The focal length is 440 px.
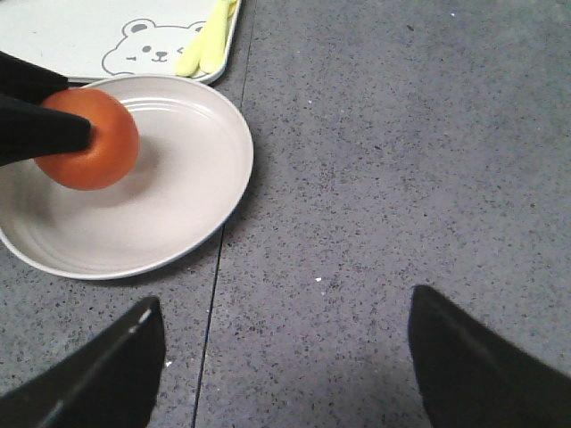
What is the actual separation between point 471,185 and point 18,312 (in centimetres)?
33.6

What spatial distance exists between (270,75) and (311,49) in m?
0.06

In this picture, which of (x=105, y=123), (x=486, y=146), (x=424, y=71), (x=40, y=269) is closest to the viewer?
(x=105, y=123)

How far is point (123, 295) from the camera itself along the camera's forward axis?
0.983 feet

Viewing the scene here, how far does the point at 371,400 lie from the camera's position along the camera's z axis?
253 mm

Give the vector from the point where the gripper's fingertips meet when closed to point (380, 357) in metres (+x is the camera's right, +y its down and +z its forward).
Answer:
(0.055, 0.061, 0.150)

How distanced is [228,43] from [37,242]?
0.25m

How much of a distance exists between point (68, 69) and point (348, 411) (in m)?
0.40

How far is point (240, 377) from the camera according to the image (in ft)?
0.87

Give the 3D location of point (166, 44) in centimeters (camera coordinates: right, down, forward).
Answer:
(-12.7, -16.7, 45.6)

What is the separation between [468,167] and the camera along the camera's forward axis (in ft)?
1.14

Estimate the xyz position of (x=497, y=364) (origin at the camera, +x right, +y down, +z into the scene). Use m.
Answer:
(0.037, 0.028, 0.077)

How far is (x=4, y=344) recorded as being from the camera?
28.4 cm

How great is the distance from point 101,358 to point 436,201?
0.29 meters

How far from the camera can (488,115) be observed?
0.38 metres

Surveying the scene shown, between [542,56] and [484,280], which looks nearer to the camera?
[484,280]

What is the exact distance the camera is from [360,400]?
25.4 centimetres

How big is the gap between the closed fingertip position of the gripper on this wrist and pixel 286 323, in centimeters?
17.0

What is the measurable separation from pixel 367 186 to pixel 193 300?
0.509 ft

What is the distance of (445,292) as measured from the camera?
0.29 m

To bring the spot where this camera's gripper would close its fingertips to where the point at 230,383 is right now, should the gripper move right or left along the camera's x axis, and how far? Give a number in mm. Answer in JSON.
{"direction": "left", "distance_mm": 35}

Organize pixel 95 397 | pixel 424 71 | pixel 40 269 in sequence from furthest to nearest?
pixel 424 71 → pixel 40 269 → pixel 95 397

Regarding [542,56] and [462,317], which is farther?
[542,56]

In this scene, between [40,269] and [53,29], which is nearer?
[40,269]

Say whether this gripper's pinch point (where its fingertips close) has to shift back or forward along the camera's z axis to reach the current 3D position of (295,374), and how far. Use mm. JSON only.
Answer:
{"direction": "forward", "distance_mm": 146}

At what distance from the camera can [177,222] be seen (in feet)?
1.08

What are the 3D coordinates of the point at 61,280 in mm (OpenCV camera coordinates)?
(-160, 53, 309)
